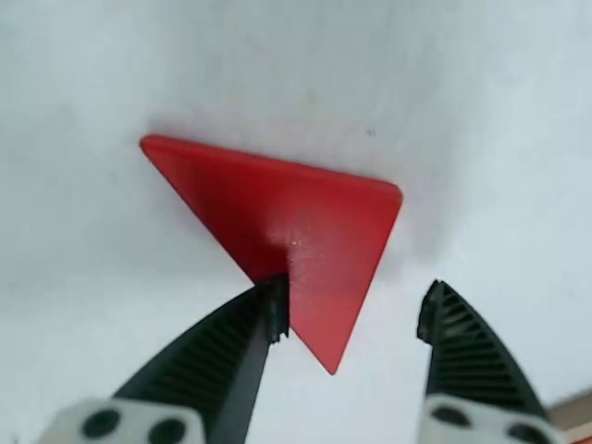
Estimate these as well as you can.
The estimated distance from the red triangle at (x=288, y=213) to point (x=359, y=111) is 32 mm.
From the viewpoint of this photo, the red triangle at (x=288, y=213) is 111 mm away.
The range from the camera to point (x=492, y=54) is 95 mm.
